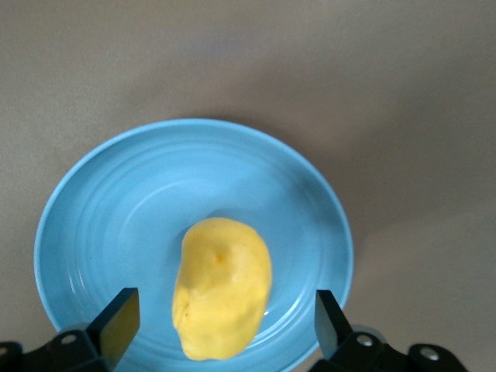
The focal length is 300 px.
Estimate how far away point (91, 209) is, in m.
0.190
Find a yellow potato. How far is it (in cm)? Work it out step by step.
Position in the image: (225, 277)
Edges: (176, 283), (267, 298)
Span in the image = sqrt((267 - 176)^2 + (298 - 283)^2) = 92 px
Real span: about 5.4 cm
Depth = focal length * real span / span in the image = 300 * 5.4 / 92 = 17.6 cm
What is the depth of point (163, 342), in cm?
22.1
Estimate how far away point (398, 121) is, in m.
0.193
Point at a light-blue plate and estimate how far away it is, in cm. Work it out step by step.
Position in the image: (118, 216)
Edges: (35, 245), (351, 245)
Span in the image = 351 - 35 = 316 px
Real span: about 19.0 cm
Depth = focal length * real span / span in the image = 300 * 19.0 / 316 = 18.0 cm
